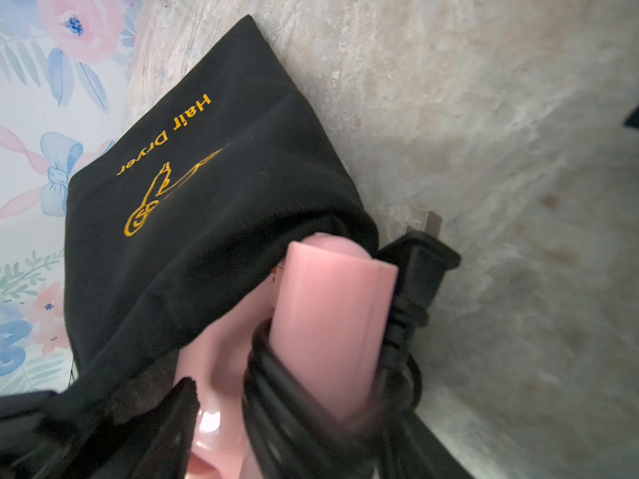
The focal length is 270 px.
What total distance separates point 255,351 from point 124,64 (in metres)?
0.667

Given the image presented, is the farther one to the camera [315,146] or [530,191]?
[315,146]

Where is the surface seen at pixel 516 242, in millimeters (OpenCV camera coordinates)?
(65, 1, 99)

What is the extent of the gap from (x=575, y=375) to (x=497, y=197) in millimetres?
54

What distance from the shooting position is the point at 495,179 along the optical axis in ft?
0.344

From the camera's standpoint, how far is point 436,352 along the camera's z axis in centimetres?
10.8

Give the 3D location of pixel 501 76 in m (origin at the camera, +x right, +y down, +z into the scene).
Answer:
(0.065, -0.055, 0.107)

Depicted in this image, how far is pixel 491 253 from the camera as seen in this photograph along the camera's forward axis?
10.3 cm

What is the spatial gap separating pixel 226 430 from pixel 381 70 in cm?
16.6

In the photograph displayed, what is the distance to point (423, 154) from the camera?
0.120m

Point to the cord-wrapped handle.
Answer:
[334,324]

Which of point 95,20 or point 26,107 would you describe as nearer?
point 26,107

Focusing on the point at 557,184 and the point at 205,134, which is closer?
the point at 557,184

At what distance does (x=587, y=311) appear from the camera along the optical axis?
0.088 metres

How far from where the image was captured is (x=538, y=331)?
0.306ft

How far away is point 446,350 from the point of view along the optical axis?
0.106 metres

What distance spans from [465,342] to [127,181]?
0.236 m

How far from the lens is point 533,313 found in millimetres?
95

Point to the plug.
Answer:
(422,260)
